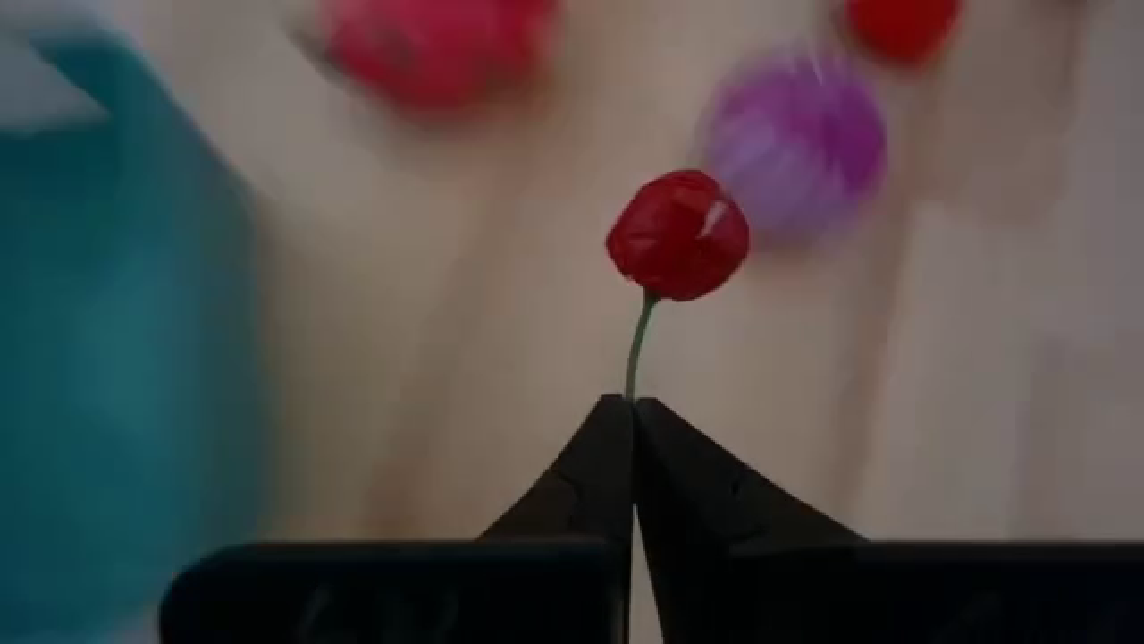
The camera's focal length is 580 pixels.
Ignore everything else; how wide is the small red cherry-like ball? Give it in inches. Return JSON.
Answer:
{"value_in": 1}
